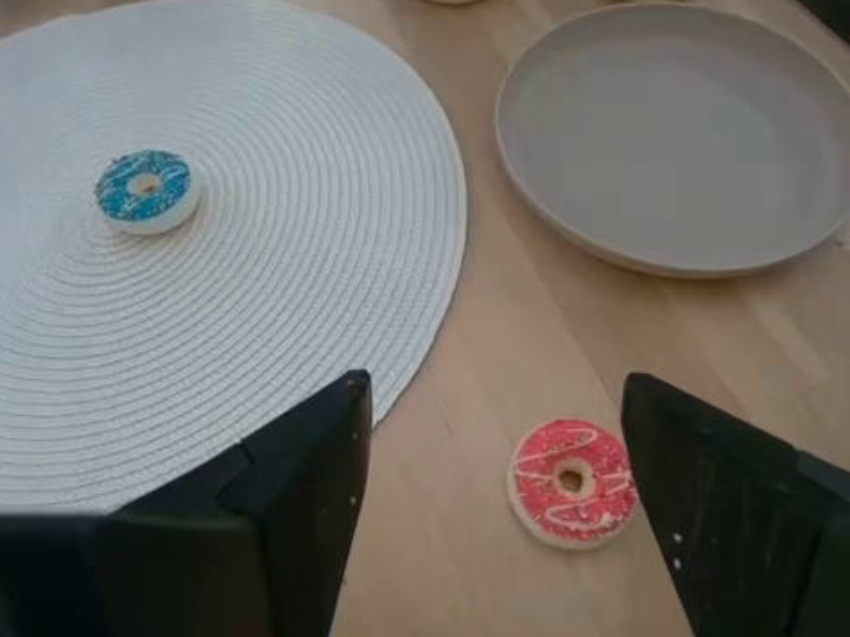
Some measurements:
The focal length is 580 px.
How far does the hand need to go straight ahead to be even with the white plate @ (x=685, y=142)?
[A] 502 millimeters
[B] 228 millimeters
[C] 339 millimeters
B
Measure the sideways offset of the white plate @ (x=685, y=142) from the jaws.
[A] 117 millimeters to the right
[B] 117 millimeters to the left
A
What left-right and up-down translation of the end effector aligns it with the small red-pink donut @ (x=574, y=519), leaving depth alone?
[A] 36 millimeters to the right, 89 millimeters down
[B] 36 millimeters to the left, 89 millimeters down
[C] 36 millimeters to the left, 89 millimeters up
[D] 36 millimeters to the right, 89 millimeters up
A
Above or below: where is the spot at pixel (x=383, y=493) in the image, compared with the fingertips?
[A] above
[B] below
B
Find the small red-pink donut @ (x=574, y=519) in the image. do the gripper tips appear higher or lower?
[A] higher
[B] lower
A
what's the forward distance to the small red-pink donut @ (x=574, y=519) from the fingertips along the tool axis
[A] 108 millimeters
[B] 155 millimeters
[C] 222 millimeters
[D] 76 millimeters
D
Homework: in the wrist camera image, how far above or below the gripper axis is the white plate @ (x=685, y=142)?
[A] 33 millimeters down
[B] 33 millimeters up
B
